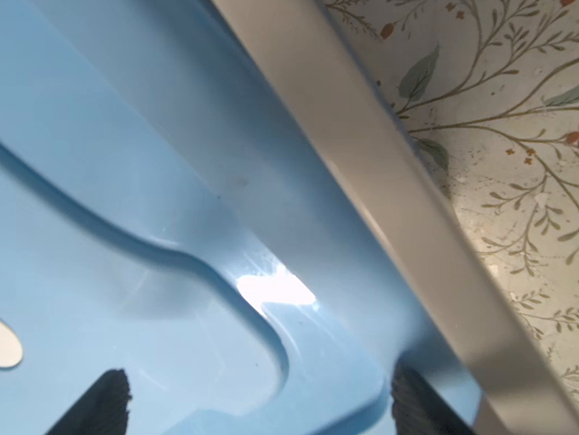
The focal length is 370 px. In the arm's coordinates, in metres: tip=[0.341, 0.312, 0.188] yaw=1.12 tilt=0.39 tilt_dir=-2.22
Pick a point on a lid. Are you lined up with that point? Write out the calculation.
Lid: pixel (38, 86)
Spot straight below the gripper: (286, 317)
Gap right in the picture: about -0.050 m
Gap up in the picture: about 0.069 m
Picture right, in the arm's axes = (cos(yaw), sin(yaw)) = (cos(1.12), sin(1.12)) = (0.436, 0.900)
Picture up, in the arm's axes = (-sin(yaw), cos(yaw)) = (-0.900, 0.436)
Move = gap right * picture right + gap up * picture up = -0.050 * (0.436, 0.900) + 0.069 * (-0.900, 0.436) = (-0.084, -0.015) m
Goal = tip + move = (0.341, 0.312) + (-0.084, -0.015) = (0.257, 0.297) m
Length of the move = sqrt((-0.084)^2 + (-0.015)^2) = 0.085 m
Lined up (within 0.02 m)? 0.085 >= 0.02, so no
